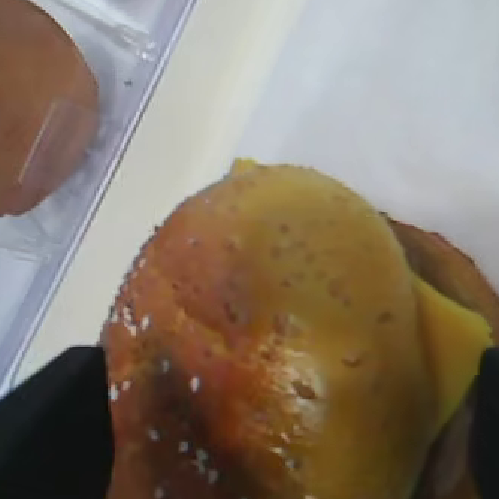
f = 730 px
Q: To aim at the seeded bun at 286,483, where should the TCP go, across and up or down?
A: left by 0.2 centimeters / down by 1.2 centimeters
Q: Estimate depth: the seeded bun at 286,483.
A: 11.8 centimeters
